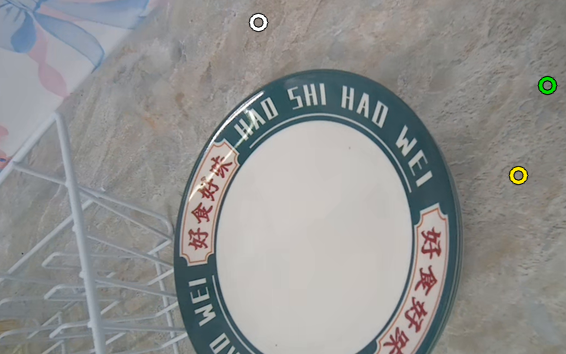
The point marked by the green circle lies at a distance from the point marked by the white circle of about 0.227 m.
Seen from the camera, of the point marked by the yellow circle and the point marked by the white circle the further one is the point marked by the white circle.
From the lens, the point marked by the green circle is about 0.189 m away.
